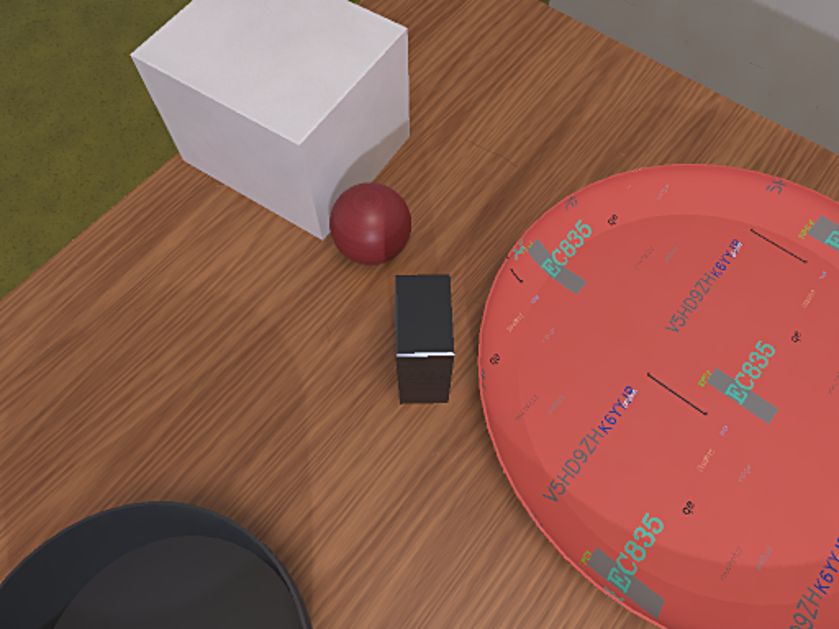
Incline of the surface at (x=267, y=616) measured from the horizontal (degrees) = 0
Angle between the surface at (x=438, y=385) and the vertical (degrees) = 0
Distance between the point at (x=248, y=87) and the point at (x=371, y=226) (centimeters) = 7.9
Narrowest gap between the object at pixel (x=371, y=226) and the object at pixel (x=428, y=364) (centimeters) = 3.2
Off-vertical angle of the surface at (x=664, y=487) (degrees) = 90
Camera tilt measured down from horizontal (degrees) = 64
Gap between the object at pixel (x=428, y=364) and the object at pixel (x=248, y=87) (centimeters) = 6.6
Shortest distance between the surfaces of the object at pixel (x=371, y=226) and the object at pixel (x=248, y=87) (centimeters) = 0.3
